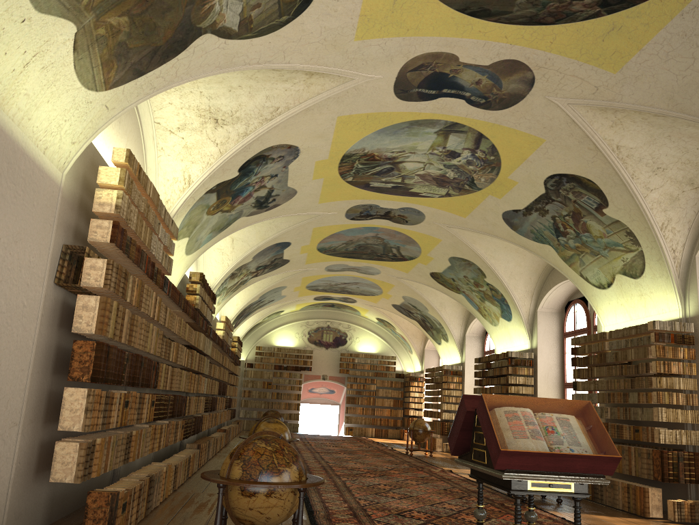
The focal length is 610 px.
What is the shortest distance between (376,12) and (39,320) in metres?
6.04

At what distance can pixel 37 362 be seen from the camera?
7.04 m

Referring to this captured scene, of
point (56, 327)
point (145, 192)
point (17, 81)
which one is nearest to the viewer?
point (17, 81)

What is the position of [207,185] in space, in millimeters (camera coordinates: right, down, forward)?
(-2810, -1755, 11947)

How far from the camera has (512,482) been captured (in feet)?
20.0

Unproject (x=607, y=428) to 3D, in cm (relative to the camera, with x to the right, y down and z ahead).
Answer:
(585, 350, 1374)

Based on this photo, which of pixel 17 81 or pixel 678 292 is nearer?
pixel 17 81

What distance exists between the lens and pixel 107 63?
6.69 metres

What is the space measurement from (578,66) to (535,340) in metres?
12.1

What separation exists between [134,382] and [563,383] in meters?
15.1

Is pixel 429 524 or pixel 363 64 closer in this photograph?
pixel 429 524

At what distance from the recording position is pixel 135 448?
9472mm

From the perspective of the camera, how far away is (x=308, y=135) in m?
12.2

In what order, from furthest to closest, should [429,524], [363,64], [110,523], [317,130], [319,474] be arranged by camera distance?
[319,474] > [317,130] > [363,64] > [429,524] > [110,523]

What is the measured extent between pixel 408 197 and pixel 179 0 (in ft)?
35.1

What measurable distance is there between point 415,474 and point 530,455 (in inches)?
440

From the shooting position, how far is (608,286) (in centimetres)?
1508

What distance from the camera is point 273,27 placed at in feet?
27.1

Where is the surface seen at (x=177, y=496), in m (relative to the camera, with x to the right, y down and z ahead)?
(-3.03, 3.91, 10.67)

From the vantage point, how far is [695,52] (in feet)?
28.4

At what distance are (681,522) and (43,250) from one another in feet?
38.6

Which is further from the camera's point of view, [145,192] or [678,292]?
[678,292]

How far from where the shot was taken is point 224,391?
24.9 metres
